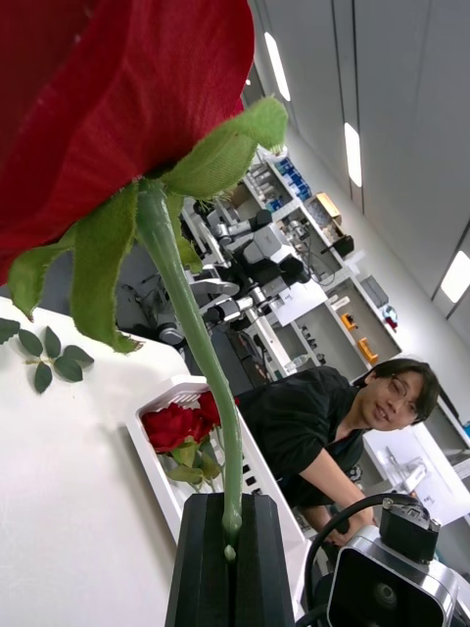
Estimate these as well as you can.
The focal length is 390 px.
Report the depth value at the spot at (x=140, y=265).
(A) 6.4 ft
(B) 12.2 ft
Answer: B
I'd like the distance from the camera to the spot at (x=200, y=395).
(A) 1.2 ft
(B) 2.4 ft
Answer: B
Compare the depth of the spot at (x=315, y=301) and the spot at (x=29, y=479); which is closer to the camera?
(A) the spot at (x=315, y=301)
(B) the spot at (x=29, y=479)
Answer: B
